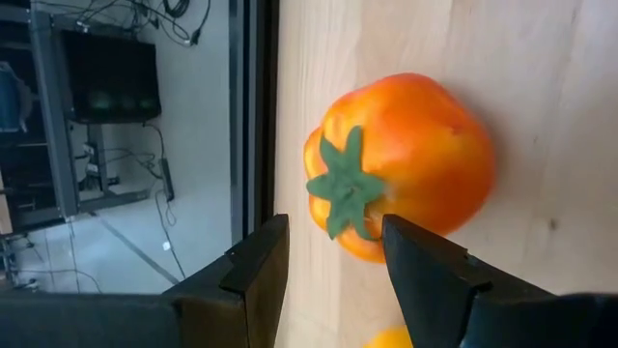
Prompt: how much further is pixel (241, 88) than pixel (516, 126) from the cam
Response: around 8.2cm

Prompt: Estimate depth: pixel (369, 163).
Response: around 11.8cm

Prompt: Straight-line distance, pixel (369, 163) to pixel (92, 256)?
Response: around 436.2cm

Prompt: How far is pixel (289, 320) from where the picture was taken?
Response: around 25.0cm

